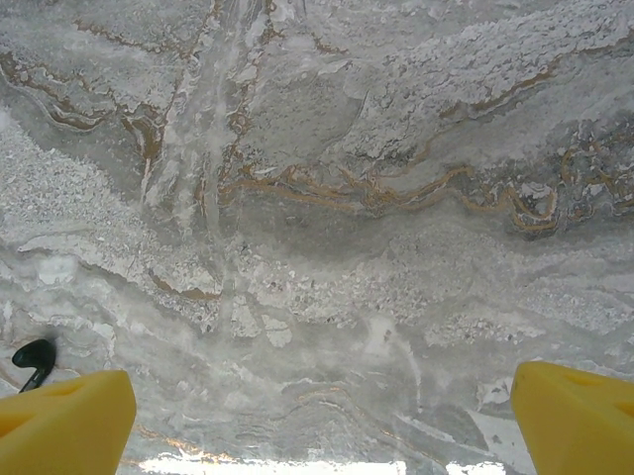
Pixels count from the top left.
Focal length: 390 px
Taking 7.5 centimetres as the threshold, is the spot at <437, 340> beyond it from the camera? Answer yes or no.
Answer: Yes.
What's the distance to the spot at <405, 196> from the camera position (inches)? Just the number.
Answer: 6.8
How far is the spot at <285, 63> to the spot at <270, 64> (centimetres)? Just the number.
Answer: 0.8
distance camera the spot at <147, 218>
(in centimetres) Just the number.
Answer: 19.6
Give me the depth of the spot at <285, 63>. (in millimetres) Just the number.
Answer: 187
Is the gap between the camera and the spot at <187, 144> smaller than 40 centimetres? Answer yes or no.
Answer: Yes.
